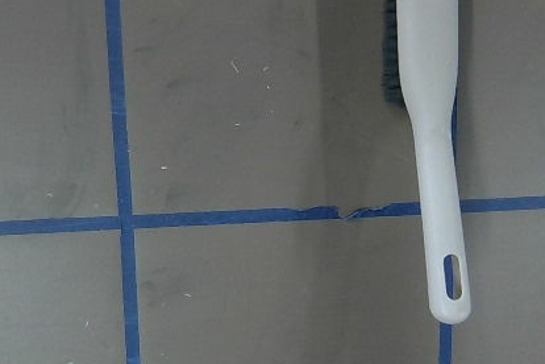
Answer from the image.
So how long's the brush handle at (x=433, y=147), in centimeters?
Maybe 12.0 centimeters.
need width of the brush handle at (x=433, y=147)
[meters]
Maybe 0.023 meters.
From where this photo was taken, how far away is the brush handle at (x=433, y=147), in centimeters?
The depth is 38.7 centimeters.
